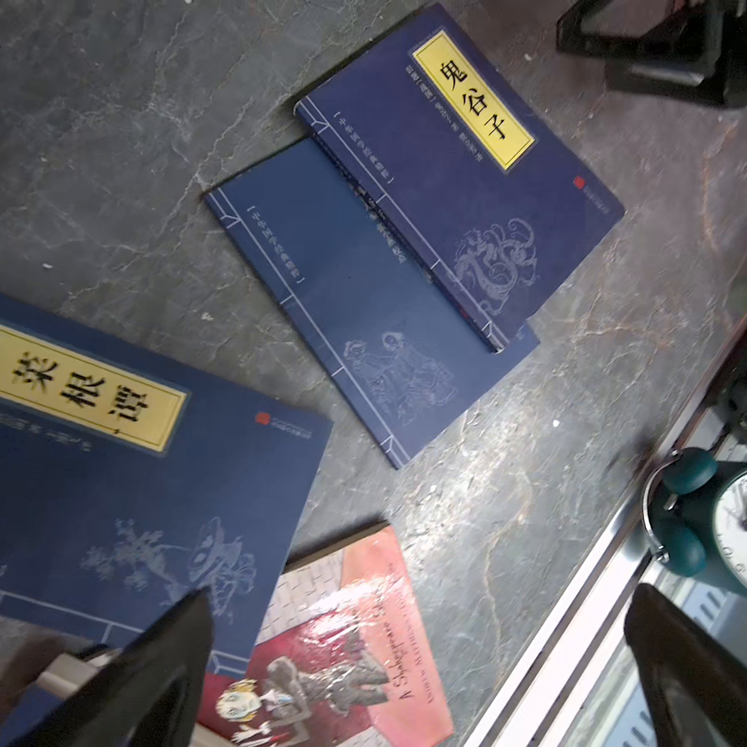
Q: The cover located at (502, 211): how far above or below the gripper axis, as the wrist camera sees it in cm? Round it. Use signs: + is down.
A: -5
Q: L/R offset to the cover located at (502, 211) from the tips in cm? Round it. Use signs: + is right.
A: 6
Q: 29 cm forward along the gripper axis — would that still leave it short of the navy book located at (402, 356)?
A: no
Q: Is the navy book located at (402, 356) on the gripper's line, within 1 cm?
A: no
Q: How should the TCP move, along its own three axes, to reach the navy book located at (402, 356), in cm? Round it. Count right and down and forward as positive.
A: -1, 2, 18
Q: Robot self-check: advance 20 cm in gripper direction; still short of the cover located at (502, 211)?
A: yes
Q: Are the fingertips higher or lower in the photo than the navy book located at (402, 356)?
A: lower
